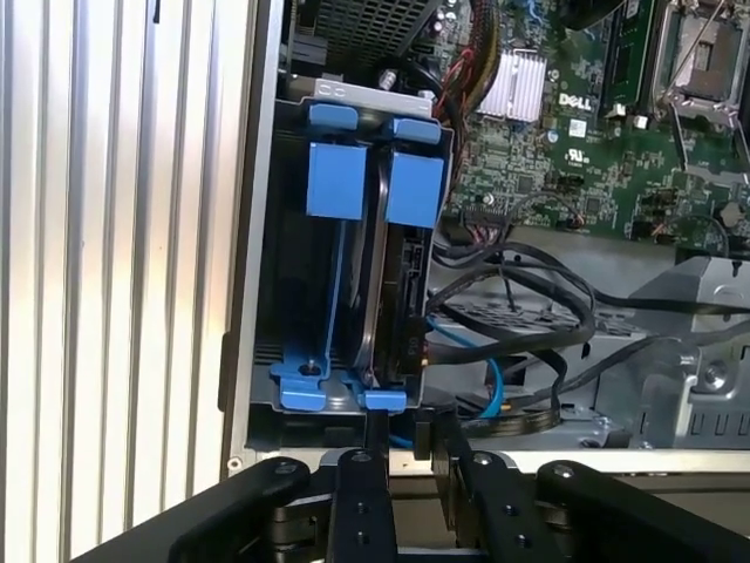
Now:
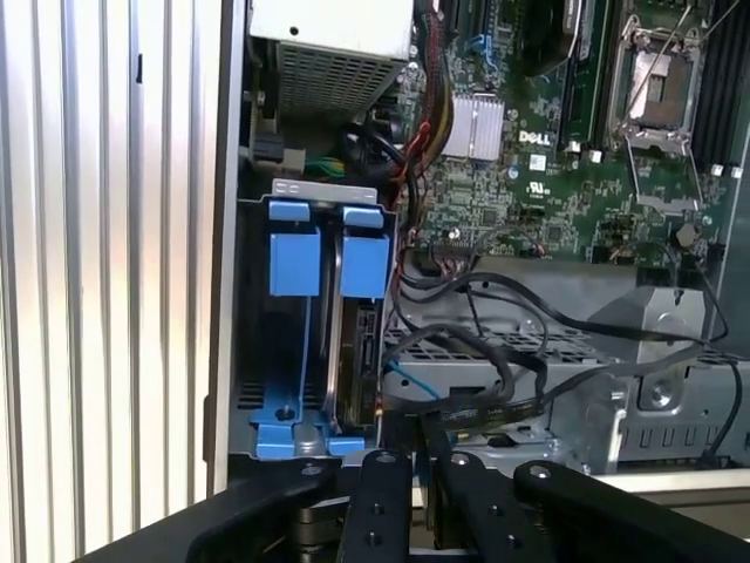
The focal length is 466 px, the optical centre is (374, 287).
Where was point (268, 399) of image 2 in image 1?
[289, 357]
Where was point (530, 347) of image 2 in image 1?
[568, 323]
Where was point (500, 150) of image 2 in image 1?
[540, 112]
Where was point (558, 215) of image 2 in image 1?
[597, 186]
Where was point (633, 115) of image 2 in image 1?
[678, 83]
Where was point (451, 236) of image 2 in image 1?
[485, 201]
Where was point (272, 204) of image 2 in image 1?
[313, 108]
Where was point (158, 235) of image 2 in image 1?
[169, 186]
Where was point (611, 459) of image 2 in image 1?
[678, 432]
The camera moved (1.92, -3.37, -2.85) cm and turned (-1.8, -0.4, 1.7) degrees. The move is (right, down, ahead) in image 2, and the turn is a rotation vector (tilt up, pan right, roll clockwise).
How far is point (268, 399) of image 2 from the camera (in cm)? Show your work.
Match in image 1: (289, 357)
Lens distortion: small
Corrected for the turn = (289, 357) rotated by (1.8, 0.4, -1.7) degrees = (295, 344)
Disparity in y = 344 − 399 = -55 px
Pixels from centre = 344 − 287 = 57 px
Depth = (focal length × move down − pixels from centre × move ahead) / disparity = (466 × (-3.37) − 57 × (-2.85)) / (-55) = (-1570.42 − (-162.45)) / (-55) = -1407.97 / (-55) = 25.6 cm
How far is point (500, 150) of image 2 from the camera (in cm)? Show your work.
Match in image 1: (540, 112)
Lens distortion: small
Corrected for the turn = (540, 112) rotated by (1.8, 0.4, -1.7) degrees = (540, 90)
Disparity in y = 90 − 150 = -60 px
Pixels from centre = 90 − 287 = -197 px
Depth = (focal length × move down − pixels from centre × move ahead) / disparity = (466 × (-3.37) − (-197) × (-2.85)) / (-60) = (-1570.42 − 561.45) / (-60) = -2131.87 / (-60) = 35.5 cm
